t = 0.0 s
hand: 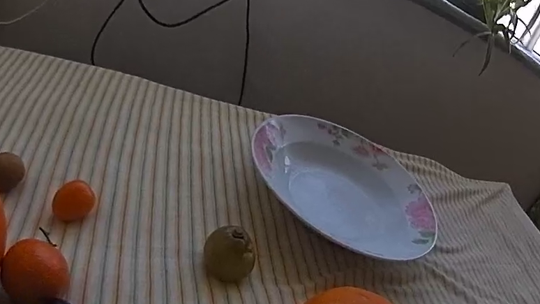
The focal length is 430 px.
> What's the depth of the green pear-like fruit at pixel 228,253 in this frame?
254mm from the camera.
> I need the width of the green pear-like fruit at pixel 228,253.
About 33mm.
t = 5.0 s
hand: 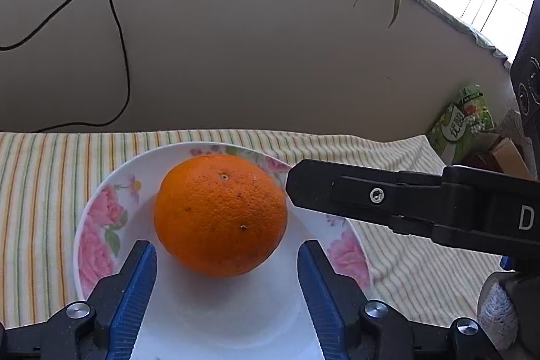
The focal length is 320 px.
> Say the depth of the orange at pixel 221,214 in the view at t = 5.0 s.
It's roughly 158mm from the lens.
